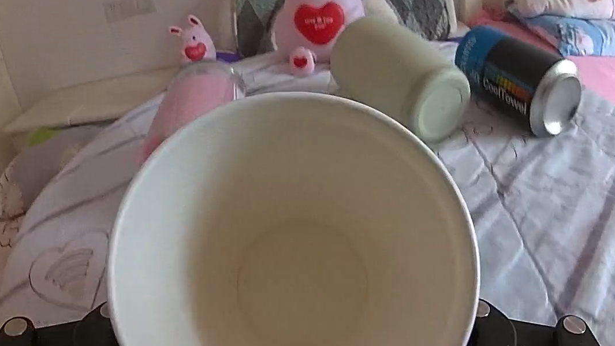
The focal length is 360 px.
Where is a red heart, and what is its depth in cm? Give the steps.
Pixel: (314, 12)
Edges: (318, 7), (321, 45)
Apparent size = √((321 - 318)² + (45 - 7)²) = 38 px
Actual size ≈ 4.4 cm
Distance = focal length × actual size / apparent size = 360 × 4.4 / 38 = 41.7 cm
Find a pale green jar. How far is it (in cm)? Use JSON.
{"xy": [401, 78], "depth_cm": 23.1}
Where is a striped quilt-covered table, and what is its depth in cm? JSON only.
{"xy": [588, 229], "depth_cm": 14.0}
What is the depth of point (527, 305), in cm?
11.8
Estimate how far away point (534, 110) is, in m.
0.21
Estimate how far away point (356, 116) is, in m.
0.08
